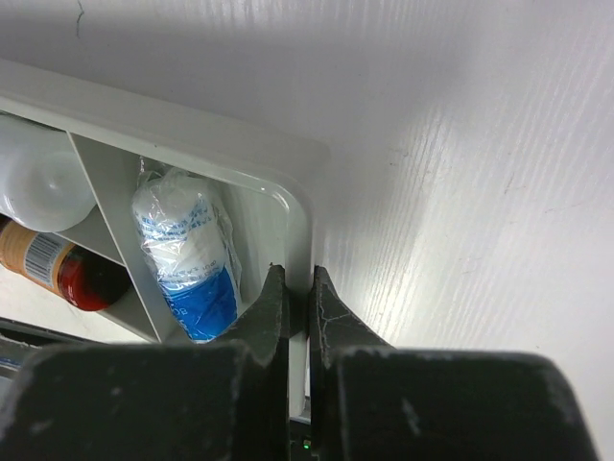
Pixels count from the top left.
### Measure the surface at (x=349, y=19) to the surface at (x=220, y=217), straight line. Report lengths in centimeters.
about 9.6 cm

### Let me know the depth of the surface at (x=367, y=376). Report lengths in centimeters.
about 3.3 cm

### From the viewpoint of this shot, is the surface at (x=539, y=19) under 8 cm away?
no

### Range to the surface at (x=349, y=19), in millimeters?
about 145 mm

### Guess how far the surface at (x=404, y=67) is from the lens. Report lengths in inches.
about 6.0 in

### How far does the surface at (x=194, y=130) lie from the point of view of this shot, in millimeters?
about 123 mm

